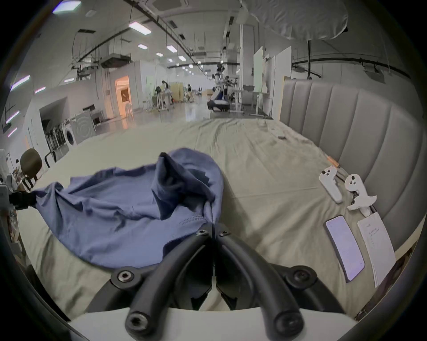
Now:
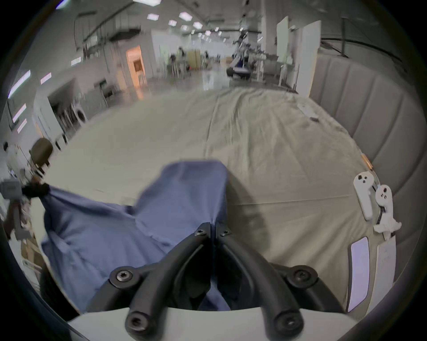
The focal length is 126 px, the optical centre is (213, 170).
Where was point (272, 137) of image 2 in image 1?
[244, 154]
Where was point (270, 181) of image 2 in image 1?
[243, 183]
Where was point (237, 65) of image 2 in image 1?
[217, 98]
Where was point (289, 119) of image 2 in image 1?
[259, 139]
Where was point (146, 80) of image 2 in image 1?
[132, 110]
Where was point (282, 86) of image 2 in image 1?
[259, 115]
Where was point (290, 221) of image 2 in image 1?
[263, 207]
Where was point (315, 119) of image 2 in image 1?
[282, 137]
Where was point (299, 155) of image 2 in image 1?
[266, 164]
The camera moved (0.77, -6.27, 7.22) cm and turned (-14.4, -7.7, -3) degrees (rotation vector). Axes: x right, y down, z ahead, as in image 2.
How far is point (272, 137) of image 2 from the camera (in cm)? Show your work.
Match in image 1: (244, 154)
Lens distortion: too large to triangulate
Estimated depth ~ 31.9 cm
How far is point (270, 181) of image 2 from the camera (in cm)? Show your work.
Match in image 1: (243, 183)
Lens distortion: small
Corrected for the turn = (243, 183) rotated by (14.4, 7.7, 3) degrees = (262, 153)
Shift in y = 153 - 181 = -28 px
Pixels from centre = 153 - 170 = -17 px
Depth = (focal length * move down - pixels from centre * move ahead) / shift = (126 * (-6.27) - (-17) * 7.22) / (-28) = (-790.02 - (-122.74)) / (-28) = -667.28 / (-28) = 23.8 cm
